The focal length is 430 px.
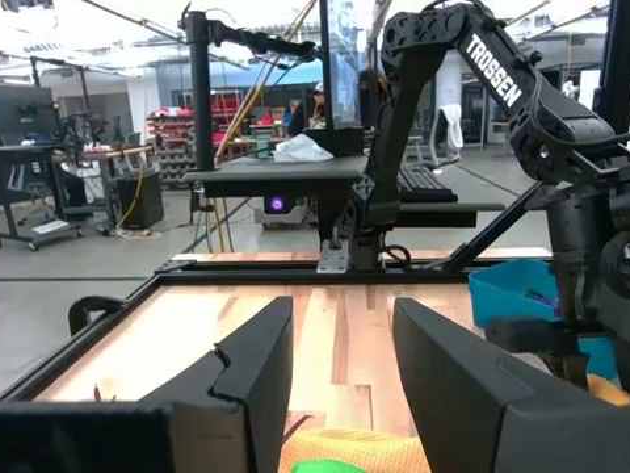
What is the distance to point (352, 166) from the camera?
3.150 ft

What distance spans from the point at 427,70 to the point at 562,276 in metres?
0.315

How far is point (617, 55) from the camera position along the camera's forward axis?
58.0cm

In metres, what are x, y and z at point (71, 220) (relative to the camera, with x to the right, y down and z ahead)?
(-2.281, -0.154, 3.907)

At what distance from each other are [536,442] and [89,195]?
447.9 centimetres

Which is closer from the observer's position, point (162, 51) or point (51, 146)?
point (51, 146)

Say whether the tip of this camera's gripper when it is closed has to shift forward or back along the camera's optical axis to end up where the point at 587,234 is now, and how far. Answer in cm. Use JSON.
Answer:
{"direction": "forward", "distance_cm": 25.5}

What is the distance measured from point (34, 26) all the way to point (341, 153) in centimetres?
440.5

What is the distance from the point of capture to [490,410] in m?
0.061

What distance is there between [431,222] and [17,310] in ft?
8.347

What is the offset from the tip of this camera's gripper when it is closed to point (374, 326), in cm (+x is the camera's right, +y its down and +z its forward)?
(7.4, 10.3, 47.3)

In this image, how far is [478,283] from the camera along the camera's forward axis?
1.828 ft

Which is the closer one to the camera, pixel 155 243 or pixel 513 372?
pixel 513 372

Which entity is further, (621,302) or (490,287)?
(490,287)

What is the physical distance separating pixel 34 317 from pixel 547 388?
284.4 cm

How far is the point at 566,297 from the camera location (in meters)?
0.381

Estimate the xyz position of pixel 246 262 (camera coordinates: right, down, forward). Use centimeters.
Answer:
(-13.6, 5.0, 83.7)

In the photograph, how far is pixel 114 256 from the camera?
3344 mm

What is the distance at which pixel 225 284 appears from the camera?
0.751m

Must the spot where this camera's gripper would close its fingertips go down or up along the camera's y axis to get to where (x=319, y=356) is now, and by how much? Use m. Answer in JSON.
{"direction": "down", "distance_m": 0.126}

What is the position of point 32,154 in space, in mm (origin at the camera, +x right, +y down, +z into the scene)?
(-2383, -691, 3497)

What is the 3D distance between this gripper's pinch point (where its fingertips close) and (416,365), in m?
0.026

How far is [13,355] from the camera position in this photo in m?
1.972

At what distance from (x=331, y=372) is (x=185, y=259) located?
0.482m

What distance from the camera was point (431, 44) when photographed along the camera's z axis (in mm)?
506

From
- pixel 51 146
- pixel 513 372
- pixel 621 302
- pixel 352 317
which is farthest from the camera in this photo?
pixel 51 146

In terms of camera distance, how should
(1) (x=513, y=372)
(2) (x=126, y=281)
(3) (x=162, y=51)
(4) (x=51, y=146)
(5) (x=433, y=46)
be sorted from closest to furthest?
(1) (x=513, y=372) < (5) (x=433, y=46) < (2) (x=126, y=281) < (4) (x=51, y=146) < (3) (x=162, y=51)
